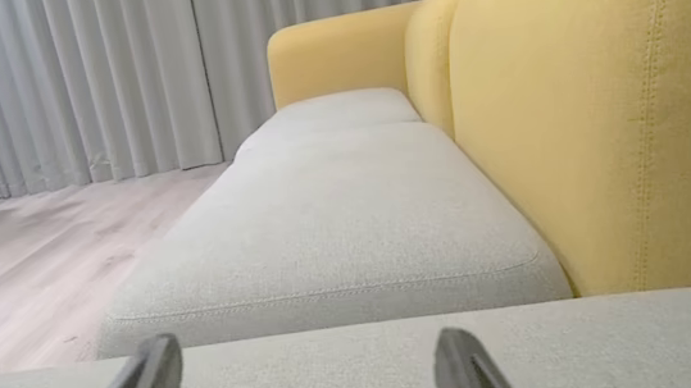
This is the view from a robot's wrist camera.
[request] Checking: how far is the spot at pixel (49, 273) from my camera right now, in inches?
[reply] Close to 84.2 in.
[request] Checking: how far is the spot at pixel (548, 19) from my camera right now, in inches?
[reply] Close to 31.8 in.
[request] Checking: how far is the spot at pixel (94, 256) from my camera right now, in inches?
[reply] Close to 88.9 in.
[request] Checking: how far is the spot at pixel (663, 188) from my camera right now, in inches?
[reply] Close to 23.7 in.
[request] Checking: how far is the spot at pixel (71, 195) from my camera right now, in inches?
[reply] Close to 143.8 in.
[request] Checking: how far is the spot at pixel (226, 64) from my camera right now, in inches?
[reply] Close to 152.5 in.
